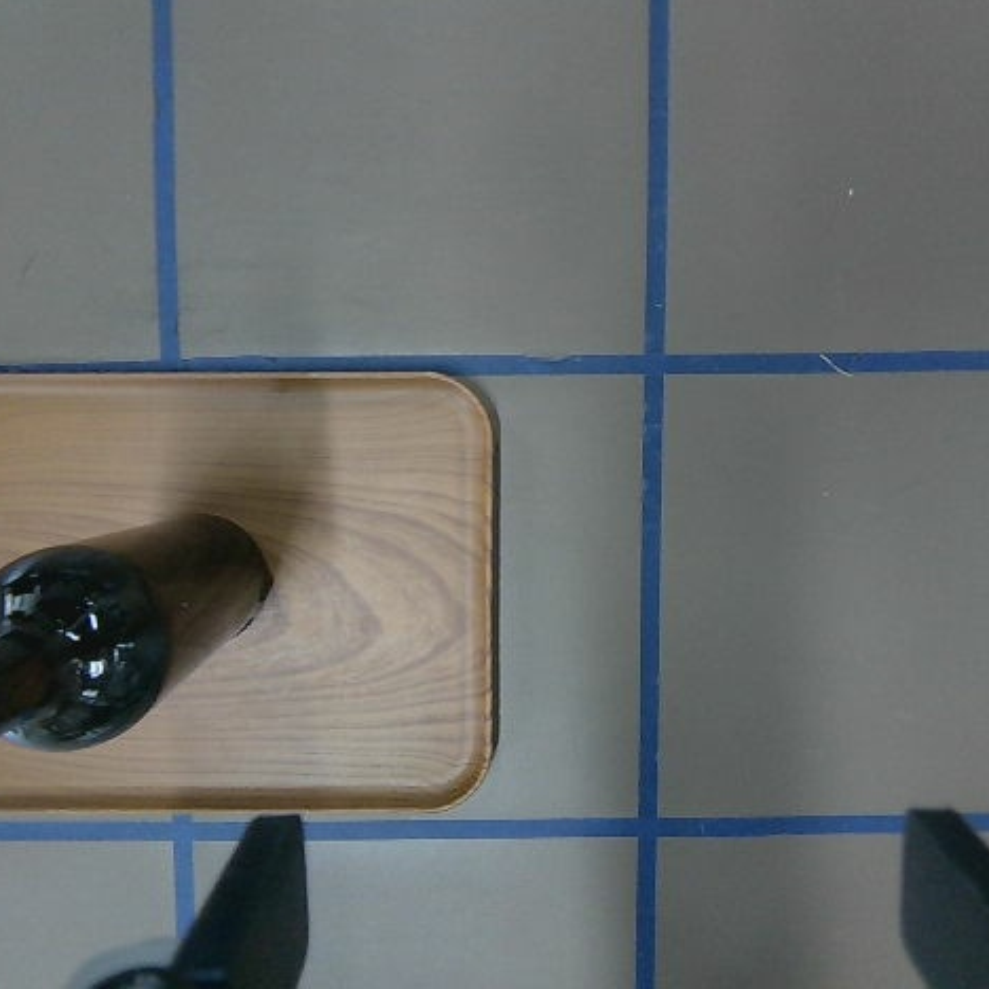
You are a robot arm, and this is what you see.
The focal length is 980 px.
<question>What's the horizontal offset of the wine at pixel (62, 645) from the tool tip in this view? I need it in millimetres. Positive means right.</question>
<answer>-164</answer>
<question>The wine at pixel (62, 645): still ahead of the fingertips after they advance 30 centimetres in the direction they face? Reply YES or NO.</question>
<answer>NO.</answer>
